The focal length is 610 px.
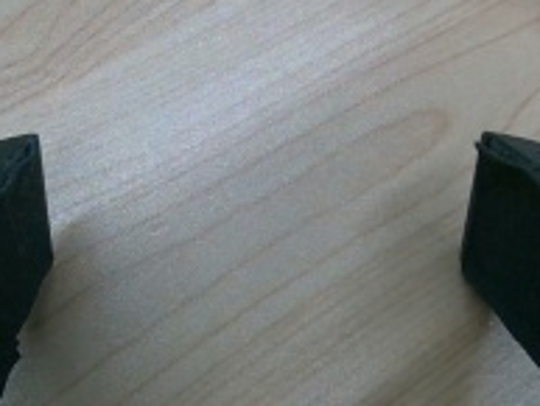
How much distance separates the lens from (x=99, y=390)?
0.092 m

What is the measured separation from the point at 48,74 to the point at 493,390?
0.096 m

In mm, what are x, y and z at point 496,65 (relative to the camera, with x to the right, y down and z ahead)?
(45, -27, 125)

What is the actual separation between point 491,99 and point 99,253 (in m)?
0.080

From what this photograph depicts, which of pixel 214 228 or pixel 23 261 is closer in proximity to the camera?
pixel 23 261

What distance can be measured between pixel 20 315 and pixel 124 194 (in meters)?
0.032

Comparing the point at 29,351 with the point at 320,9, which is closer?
the point at 29,351

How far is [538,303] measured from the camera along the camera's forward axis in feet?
0.255

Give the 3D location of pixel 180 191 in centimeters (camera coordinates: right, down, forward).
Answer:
(-1.6, -0.2, 10.7)

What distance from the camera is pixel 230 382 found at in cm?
9.5

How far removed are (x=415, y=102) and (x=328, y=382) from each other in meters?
0.056

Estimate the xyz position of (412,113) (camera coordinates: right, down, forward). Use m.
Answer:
(0.027, -0.017, 0.118)

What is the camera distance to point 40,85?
0.113m

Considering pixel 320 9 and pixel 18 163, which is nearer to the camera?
pixel 18 163

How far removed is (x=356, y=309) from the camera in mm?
101

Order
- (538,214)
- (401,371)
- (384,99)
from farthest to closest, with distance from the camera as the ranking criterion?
(384,99) > (401,371) > (538,214)

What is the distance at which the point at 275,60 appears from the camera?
0.120 metres

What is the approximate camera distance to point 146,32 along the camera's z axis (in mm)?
121

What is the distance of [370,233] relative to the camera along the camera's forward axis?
10.7 cm

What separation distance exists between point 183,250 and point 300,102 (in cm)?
3.7

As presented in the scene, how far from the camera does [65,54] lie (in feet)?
0.383

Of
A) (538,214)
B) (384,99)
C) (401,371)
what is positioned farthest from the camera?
(384,99)

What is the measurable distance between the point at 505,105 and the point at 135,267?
7.7cm
